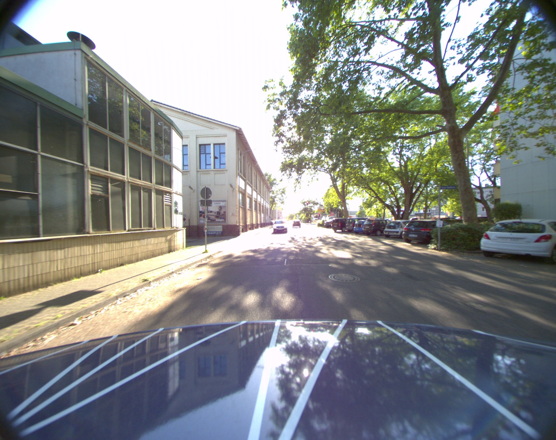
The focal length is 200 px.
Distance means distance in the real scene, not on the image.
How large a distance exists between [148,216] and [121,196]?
1.45 metres

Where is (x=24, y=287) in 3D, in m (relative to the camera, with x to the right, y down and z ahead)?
(-5.35, 1.36, 4.10)

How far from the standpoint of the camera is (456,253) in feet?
29.0

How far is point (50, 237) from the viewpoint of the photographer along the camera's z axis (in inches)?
210

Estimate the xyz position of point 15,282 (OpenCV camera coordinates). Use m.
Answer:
(-5.34, 1.21, 3.96)

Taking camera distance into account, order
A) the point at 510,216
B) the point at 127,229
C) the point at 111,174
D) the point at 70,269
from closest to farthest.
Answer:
the point at 70,269 → the point at 111,174 → the point at 127,229 → the point at 510,216

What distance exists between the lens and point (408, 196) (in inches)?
1338

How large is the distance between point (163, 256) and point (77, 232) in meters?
3.53

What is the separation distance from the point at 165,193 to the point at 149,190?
109cm

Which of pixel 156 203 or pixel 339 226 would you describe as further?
pixel 339 226

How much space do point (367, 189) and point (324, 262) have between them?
38.6m

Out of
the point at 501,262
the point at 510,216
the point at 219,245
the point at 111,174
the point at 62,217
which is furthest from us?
the point at 510,216

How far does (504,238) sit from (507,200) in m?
20.4

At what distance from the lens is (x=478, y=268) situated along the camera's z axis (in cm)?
728

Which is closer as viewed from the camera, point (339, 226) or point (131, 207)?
point (131, 207)

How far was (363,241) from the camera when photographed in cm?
1643

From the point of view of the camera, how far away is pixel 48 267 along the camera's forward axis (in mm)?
4505

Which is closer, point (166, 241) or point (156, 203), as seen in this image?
point (156, 203)

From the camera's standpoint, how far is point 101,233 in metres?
6.37

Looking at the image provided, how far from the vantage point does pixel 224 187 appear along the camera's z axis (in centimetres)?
2057

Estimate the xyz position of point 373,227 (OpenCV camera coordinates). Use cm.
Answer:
(871, 51, 1794)

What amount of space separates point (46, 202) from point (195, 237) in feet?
51.1

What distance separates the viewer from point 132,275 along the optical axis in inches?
237
